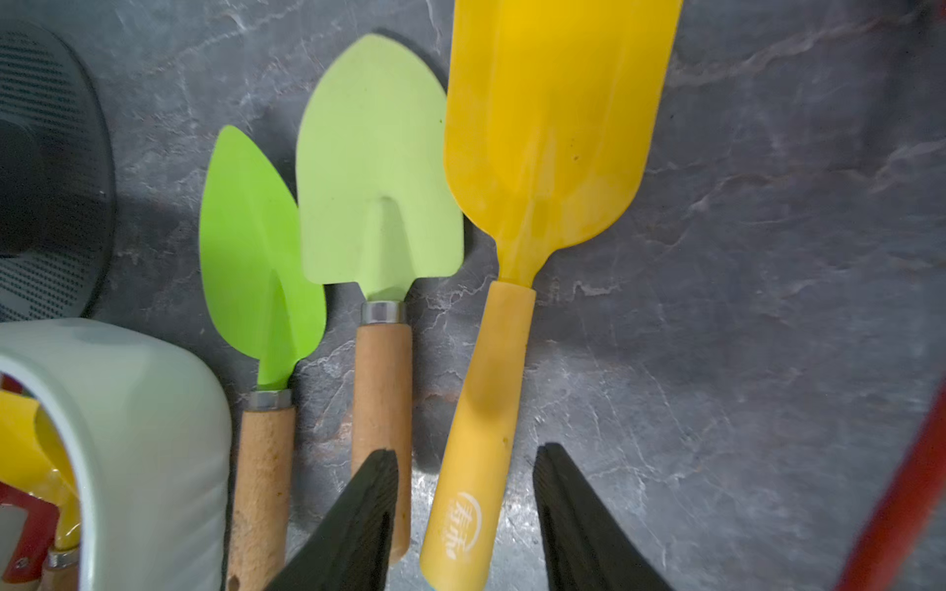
> find the forward offset of the yellow shovel located at <557, 66> from the fingertips along the approach axis
(a) 36 millimeters
(b) 10 millimeters
(c) 19 millimeters
(d) 68 millimeters
(d)
> After a 30 millimeters push forward along its pointing axis, is the end effector still shy of the paler green trowel located at <379, 212>?
(a) No
(b) Yes
(b)
> The paler green trowel located at <379, 212> sideways from the fingers: how far?
(a) right 39 millimeters
(b) left 39 millimeters
(b)
